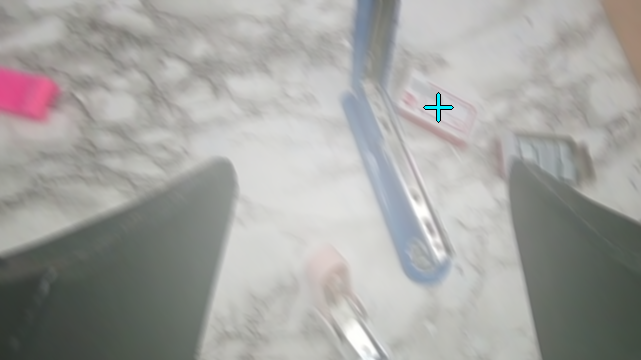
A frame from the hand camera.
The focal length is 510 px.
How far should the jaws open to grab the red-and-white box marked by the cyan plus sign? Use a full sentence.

The red-and-white box marked by the cyan plus sign is roughly 37 mm across.

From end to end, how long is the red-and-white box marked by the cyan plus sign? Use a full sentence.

Measured end to end, the red-and-white box marked by the cyan plus sign is approximately 66 mm.

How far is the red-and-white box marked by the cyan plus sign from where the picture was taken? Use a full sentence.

The distance between the lens and the red-and-white box marked by the cyan plus sign is 404 mm.

